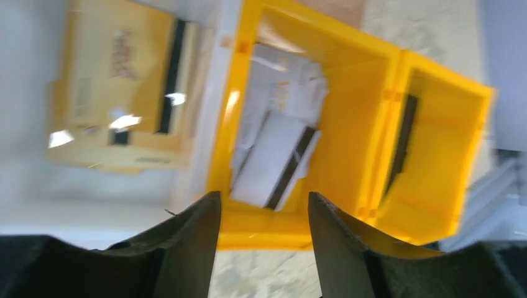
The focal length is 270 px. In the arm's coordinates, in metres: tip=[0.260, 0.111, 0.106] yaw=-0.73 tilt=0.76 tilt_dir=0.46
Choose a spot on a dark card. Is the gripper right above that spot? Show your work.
Dark card: pixel (404, 139)
Spot straight below the gripper: (231, 172)
Offset right in the image ≈ 0.191 m
Offset up in the image ≈ 0.023 m
Image right, in the arm's axes = (cos(yaw), sin(yaw)) = (cos(-0.73), sin(-0.73)) = (0.745, -0.667)
Image up, in the arm's axes = (-sin(yaw), cos(yaw)) = (0.667, 0.745)
Move = offset right × image right + offset up × image up = 0.191 × (0.745, -0.667) + 0.023 × (0.667, 0.745) = (0.158, -0.110) m
Target = tip + move = (0.260, 0.111) + (0.158, -0.110) = (0.418, 0.001) m
Length of the move = √(0.158² + (-0.110)²) = 0.193 m
Lined up (within 0.02 m)? 0.193 ≥ 0.02, so no
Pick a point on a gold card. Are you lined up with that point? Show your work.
Gold card: pixel (118, 94)
Spot straight below the gripper: (231, 172)
Offset right in the image ≈ -0.081 m
Offset up in the image ≈ 0.062 m
Image right, in the arm's axes = (cos(yaw), sin(yaw)) = (cos(-0.73), sin(-0.73)) = (0.745, -0.667)
Image up, in the arm's axes = (-sin(yaw), cos(yaw)) = (0.667, 0.745)
Move = offset right × image right + offset up × image up = -0.081 × (0.745, -0.667) + 0.062 × (0.667, 0.745) = (-0.019, 0.100) m
Target = tip + move = (0.260, 0.111) + (-0.019, 0.100) = (0.241, 0.211) m
Length of the move = √((-0.019)² + 0.100²) = 0.102 m
Lined up (within 0.02 m)? 0.102 ≥ 0.02, so no
